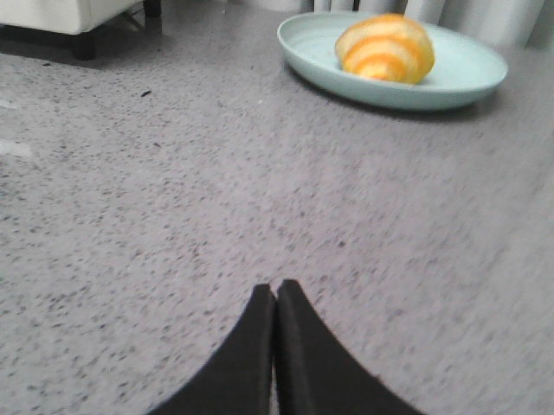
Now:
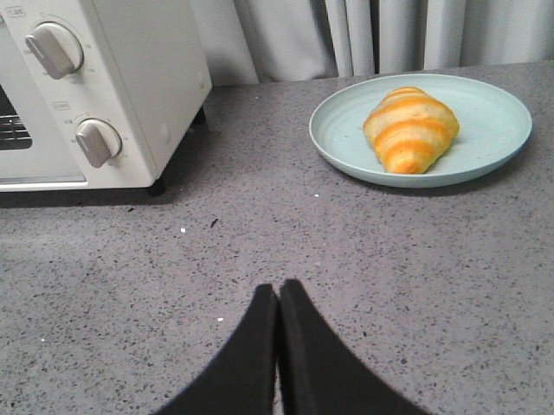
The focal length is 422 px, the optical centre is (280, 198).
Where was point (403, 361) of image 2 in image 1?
[343, 244]
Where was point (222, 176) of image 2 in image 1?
[167, 60]
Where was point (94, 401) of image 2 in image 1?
out of view
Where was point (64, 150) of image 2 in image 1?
out of view
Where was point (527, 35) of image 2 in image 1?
[505, 18]
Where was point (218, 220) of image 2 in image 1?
[152, 93]
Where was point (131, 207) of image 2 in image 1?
[47, 63]
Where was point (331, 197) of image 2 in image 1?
[288, 100]
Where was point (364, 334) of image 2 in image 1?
[302, 214]
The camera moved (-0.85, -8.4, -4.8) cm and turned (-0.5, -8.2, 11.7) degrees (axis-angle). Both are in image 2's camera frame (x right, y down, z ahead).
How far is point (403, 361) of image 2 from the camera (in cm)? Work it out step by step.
Match in image 1: (343, 244)
Lens distortion: small
With the camera's turn undone = (343, 244) rotated by (0.5, 8.2, -11.7) degrees = (414, 221)
Parallax in y = 221 − 361 = -140 px
Pixels from centre = 221 − 198 = 23 px
Depth = (focal length × move down − pixels from centre × move ahead) / parallax = (422 × (-8.4) − 23 × (-4.8)) / (-140) = (-3544.8 − (-110.4)) / (-140) = -3434.4 / (-140) = 24.5 cm
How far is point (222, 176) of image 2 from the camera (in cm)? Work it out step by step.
Match in image 1: (167, 60)
Lens distortion: small
With the camera's turn undone = (167, 60) rotated by (0.5, 8.2, -11.7) degrees = (204, 79)
Parallax in y = 79 − 176 = -97 px
Pixels from centre = 79 − 198 = -119 px
Depth = (focal length × move down − pixels from centre × move ahead) / parallax = (422 × (-8.4) − (-119) × (-4.8)) / (-97) = (-3544.8 − 571.2) / (-97) = -4116 / (-97) = 42.4 cm
